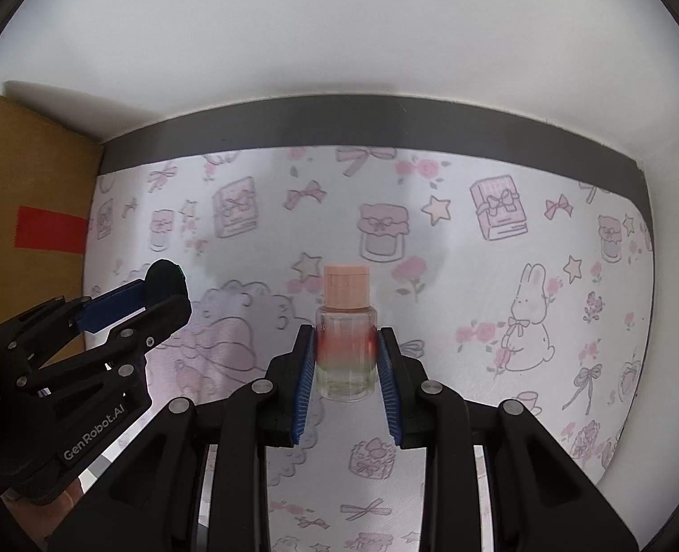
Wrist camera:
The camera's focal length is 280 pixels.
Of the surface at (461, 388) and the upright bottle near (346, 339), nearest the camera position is the upright bottle near (346, 339).
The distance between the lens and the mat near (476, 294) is 6.1 inches.
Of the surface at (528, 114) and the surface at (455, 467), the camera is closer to the surface at (455, 467).
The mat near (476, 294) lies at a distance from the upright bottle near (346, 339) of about 3.8 inches.
